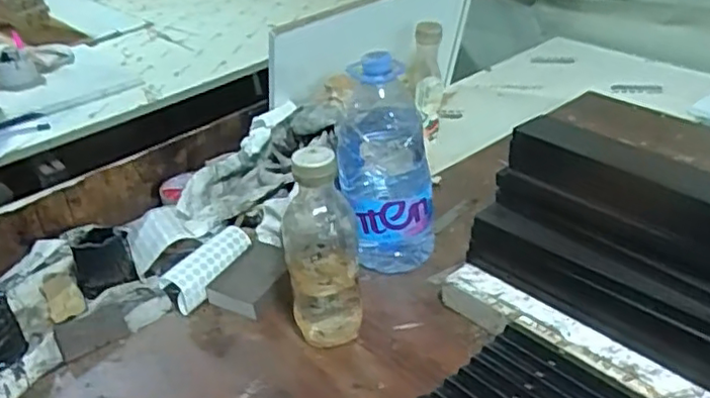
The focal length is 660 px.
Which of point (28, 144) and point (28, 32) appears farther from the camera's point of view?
point (28, 32)

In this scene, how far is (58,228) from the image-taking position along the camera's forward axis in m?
0.89

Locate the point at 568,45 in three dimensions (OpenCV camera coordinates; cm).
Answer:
(42.1, -30.1, 129.3)

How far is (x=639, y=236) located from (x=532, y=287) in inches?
5.86

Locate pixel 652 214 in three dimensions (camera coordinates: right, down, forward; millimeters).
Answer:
(232, 12, 512)

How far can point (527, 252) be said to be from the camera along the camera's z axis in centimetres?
64.4

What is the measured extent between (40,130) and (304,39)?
62.4 centimetres

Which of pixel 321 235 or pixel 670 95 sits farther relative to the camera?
pixel 670 95

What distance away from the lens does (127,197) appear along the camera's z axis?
94.0 cm

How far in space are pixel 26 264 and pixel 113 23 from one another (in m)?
1.25

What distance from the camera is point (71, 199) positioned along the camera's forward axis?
0.87 metres

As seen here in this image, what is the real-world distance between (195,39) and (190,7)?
0.19 meters

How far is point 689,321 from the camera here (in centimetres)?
53.5

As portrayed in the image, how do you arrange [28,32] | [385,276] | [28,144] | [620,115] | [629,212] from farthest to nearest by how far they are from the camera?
[28,32] → [28,144] → [620,115] → [385,276] → [629,212]

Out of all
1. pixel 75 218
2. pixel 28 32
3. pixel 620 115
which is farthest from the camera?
pixel 28 32

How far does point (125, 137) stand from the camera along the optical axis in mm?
1261

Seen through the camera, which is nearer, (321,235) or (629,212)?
(629,212)

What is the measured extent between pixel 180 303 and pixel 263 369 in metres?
0.13

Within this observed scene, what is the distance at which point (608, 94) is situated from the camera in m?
1.09

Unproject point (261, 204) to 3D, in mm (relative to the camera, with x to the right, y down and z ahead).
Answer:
(-120, 7, 841)

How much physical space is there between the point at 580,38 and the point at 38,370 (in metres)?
1.11

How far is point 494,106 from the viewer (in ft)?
3.64

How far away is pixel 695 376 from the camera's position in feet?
1.80
